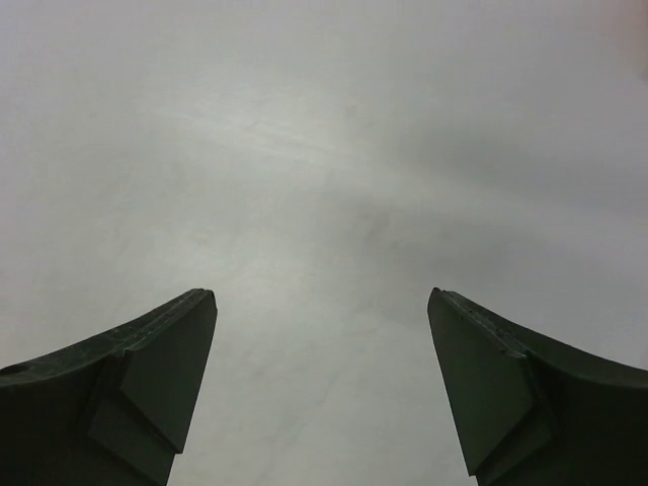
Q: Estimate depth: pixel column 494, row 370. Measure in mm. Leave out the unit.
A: 92
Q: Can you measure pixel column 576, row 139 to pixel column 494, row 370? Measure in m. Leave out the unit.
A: 0.264
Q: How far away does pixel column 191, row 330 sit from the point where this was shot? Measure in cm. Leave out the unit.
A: 12.4
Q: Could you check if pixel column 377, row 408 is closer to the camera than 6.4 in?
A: No.
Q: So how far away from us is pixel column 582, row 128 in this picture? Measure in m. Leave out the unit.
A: 0.284
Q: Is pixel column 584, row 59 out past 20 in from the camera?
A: No.
